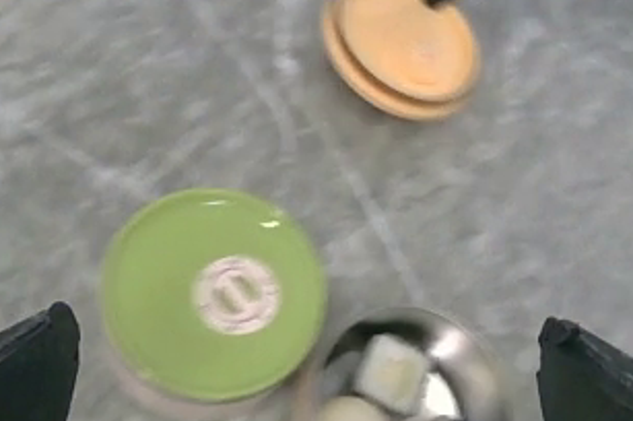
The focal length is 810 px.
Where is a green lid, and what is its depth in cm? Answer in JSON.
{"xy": [213, 279], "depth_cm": 42.4}
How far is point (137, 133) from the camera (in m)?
0.521
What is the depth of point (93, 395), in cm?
45.0
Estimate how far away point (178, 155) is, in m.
0.523
